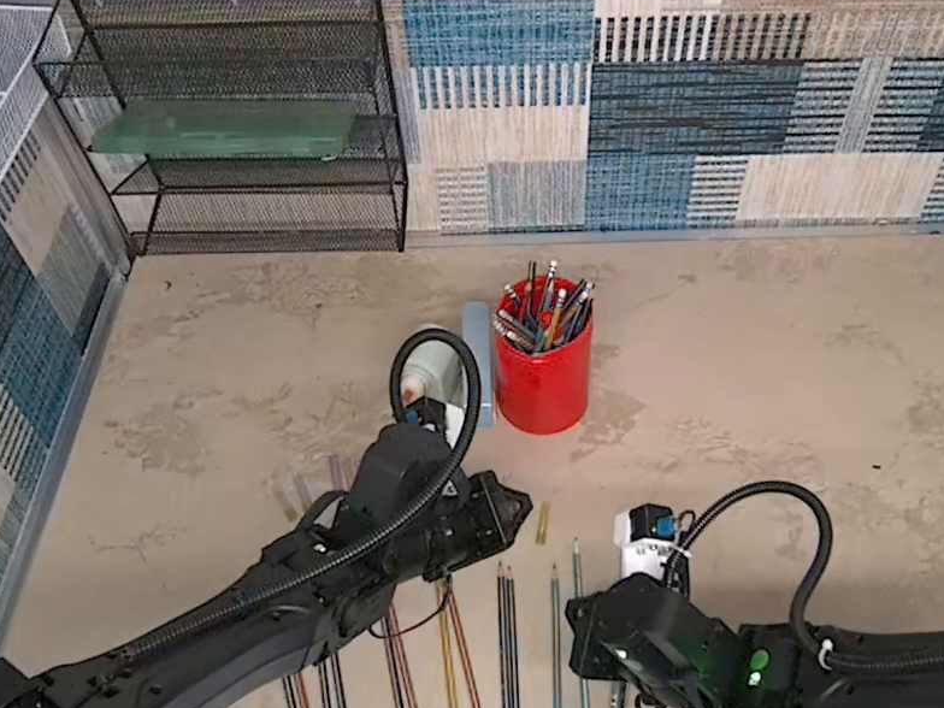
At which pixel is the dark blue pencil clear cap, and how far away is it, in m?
(499, 567), 0.942 m
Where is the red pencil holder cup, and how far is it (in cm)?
(543, 323), 96.4 cm
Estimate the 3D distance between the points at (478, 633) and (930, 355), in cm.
64.2
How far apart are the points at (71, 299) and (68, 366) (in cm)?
8.5
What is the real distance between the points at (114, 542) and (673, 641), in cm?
62.5
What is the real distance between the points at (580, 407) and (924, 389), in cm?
40.5
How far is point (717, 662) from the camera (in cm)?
65.0
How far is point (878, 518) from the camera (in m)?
0.973
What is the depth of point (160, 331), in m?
1.142
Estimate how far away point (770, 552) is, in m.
0.951
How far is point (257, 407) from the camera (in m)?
1.070
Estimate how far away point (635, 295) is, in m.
1.161
